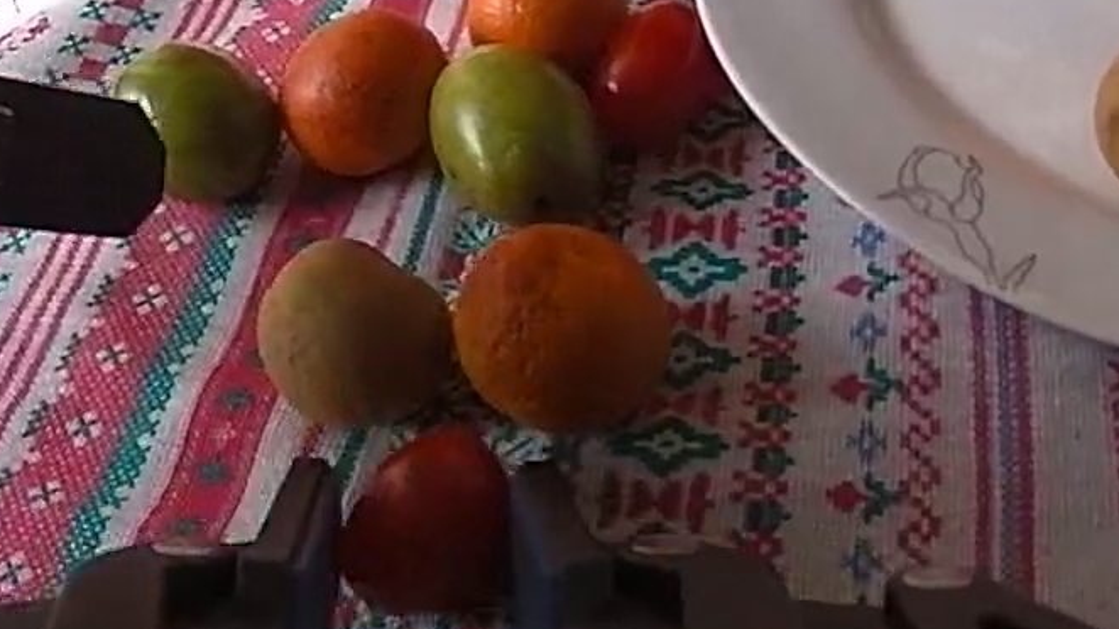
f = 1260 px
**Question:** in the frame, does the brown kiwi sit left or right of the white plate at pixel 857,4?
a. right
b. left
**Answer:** b. left

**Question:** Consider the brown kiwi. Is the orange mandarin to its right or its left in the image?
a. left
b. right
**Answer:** b. right

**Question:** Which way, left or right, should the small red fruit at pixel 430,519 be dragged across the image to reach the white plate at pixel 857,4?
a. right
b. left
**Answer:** a. right

